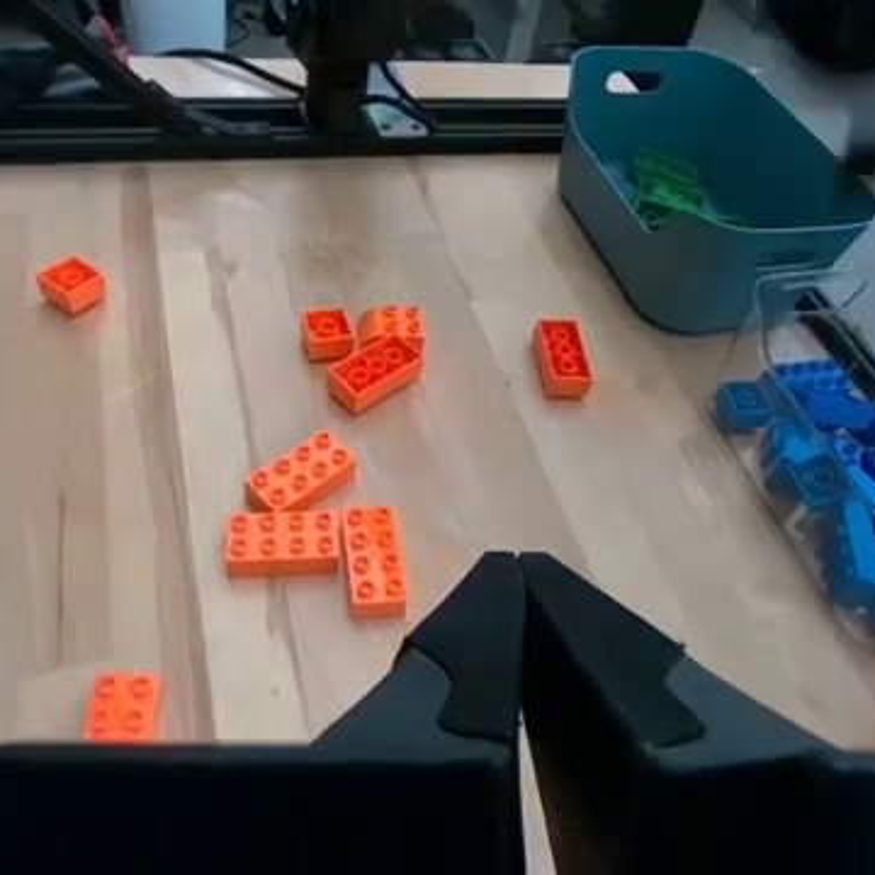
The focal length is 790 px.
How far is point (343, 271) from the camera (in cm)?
64.1
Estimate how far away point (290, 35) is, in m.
0.70
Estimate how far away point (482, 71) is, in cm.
88.1
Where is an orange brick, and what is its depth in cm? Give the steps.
Position in the image: (312, 470)
Endpoints: (254, 506), (346, 448)
Size in pixels = √((346 - 254)² + (506 - 448)²) = 109 px
Real size ≈ 6.8 cm
Distance from the camera = focal length × real size / size in pixels = 790 × 6.8 / 109 = 49.3 cm
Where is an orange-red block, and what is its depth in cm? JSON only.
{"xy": [555, 339], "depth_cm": 59.7}
